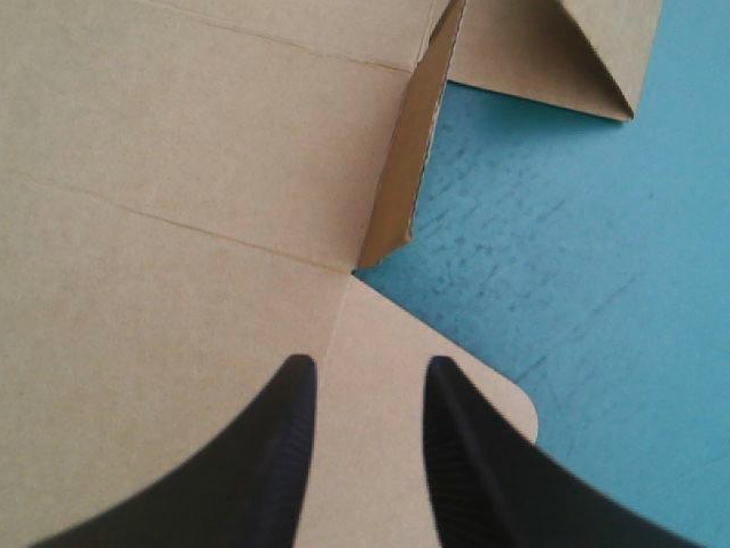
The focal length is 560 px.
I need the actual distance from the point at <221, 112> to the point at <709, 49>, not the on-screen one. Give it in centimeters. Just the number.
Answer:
23.2
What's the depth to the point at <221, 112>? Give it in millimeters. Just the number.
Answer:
269
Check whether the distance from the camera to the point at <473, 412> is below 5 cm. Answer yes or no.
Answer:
No.
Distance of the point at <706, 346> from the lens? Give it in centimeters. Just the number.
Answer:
25.9
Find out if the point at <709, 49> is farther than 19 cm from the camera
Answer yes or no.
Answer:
Yes.
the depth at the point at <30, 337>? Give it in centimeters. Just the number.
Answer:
26.8
